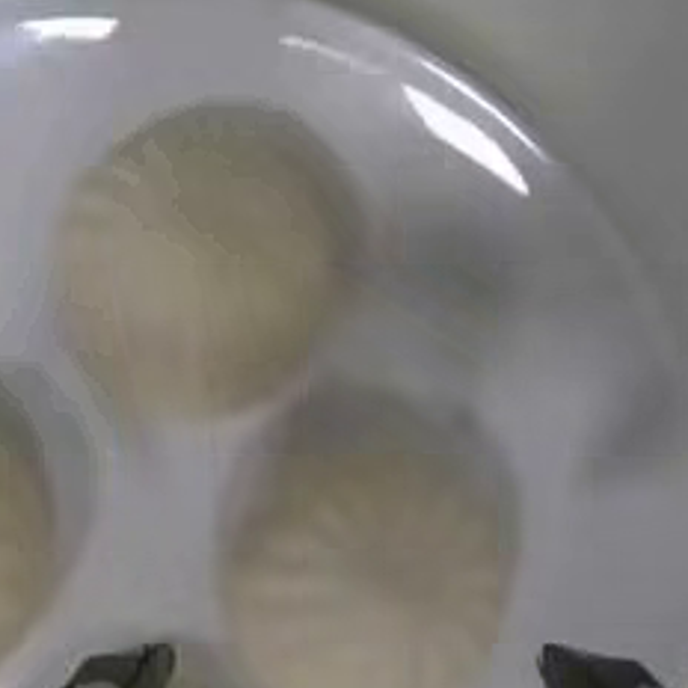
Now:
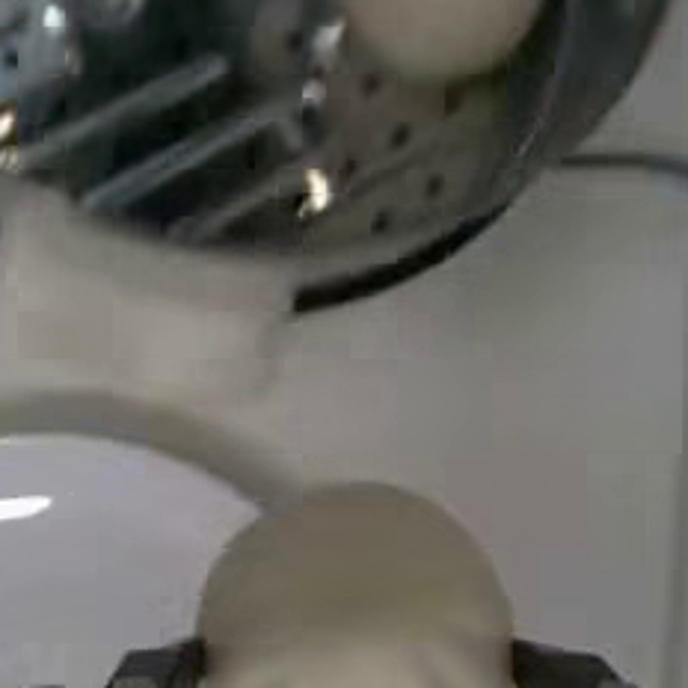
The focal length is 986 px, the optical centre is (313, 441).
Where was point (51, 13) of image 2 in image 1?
out of view
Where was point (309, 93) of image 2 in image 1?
out of view
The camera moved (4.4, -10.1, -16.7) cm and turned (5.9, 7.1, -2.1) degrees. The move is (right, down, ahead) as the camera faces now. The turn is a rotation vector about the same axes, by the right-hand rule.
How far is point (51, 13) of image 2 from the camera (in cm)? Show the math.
Same point in image 1: out of view, so can't triangulate
Depth by eye: about 33.8 cm
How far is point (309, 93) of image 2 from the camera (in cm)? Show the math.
Same point in image 1: out of view, so can't triangulate
Depth by eye: about 35.8 cm
